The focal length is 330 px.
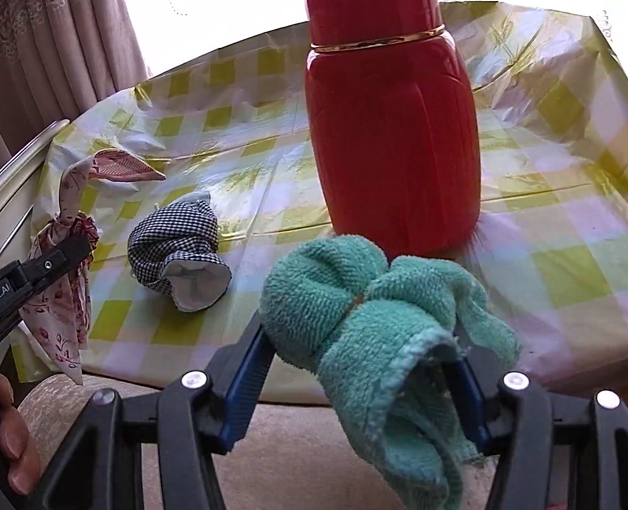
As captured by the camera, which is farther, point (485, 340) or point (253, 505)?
point (253, 505)

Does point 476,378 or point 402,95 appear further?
point 402,95

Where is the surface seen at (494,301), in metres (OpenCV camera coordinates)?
(0.126, 0.035, 0.209)

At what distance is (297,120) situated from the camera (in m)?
0.53

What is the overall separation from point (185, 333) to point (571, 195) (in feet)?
1.26

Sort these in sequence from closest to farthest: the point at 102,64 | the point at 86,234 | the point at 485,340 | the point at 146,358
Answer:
1. the point at 485,340
2. the point at 86,234
3. the point at 146,358
4. the point at 102,64

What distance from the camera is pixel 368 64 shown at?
16.6 cm

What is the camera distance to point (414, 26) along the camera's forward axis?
0.501 feet

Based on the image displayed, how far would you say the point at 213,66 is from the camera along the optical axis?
0.59 m

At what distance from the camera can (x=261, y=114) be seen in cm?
57.9

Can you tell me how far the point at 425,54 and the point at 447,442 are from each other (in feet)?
0.62

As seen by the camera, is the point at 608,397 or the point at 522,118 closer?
the point at 608,397

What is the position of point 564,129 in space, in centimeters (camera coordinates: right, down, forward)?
(29.7, -14.8, 29.1)

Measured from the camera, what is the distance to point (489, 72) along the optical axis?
0.40 metres

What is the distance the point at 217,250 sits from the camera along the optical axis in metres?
0.34

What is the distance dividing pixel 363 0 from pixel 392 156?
0.326 ft

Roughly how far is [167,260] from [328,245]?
0.21 m

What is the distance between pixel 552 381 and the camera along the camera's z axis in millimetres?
160

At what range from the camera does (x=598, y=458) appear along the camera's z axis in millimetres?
40

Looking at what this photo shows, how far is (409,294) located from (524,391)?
4.1 centimetres

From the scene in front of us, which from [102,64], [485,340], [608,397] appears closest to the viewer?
[608,397]

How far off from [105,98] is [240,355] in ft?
2.40

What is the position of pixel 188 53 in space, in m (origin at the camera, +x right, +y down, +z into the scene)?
(-0.322, -0.474, 0.653)
